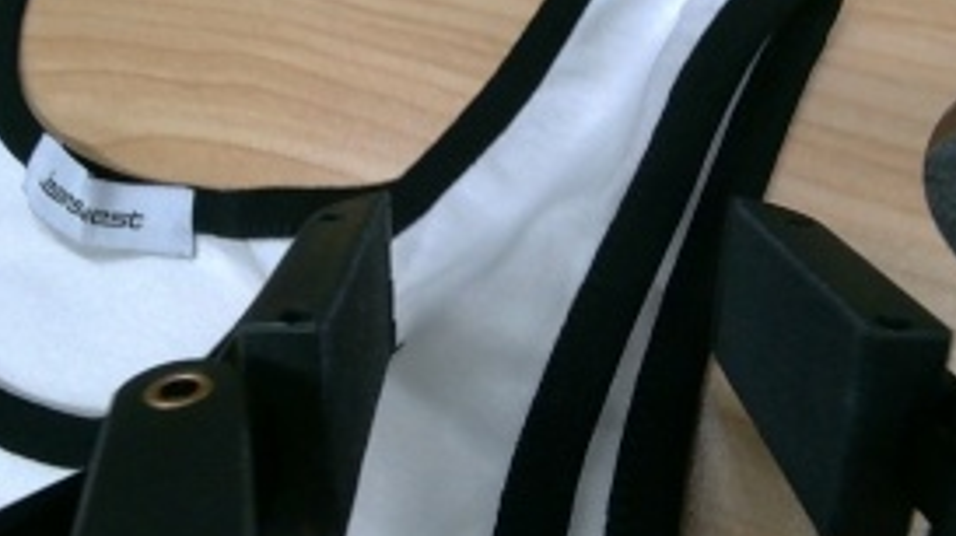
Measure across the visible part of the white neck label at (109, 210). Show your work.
Real span: about 1.6 cm
Edge pixels: (94, 254), (120, 182)
Span in pixels = sqrt((120 - 94)^2 + (254 - 182)^2) = 77 px
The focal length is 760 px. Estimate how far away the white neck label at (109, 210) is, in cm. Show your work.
Distance from the camera = focal length * real span / span in pixels = 760 * 1.6 / 77 = 15.8 cm
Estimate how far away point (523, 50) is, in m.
0.145
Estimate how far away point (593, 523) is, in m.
0.104
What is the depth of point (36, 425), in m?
0.139
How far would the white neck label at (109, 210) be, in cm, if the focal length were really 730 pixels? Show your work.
Distance from the camera = focal length * real span / span in pixels = 730 * 1.6 / 77 = 15.2 cm
